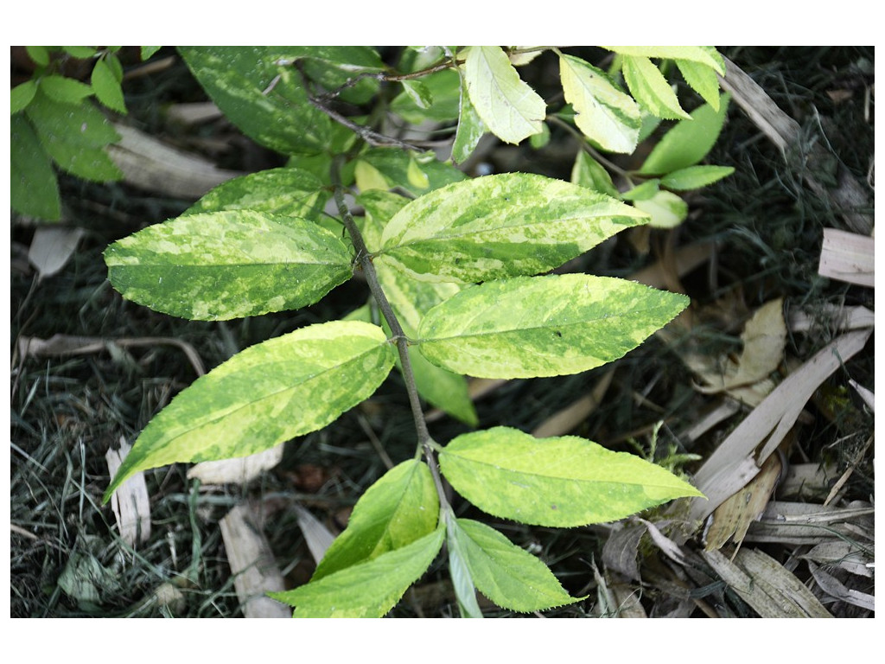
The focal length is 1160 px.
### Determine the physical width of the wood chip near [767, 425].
14 mm

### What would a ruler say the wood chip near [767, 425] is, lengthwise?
87 mm

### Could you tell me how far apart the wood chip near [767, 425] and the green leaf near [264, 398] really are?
183 mm

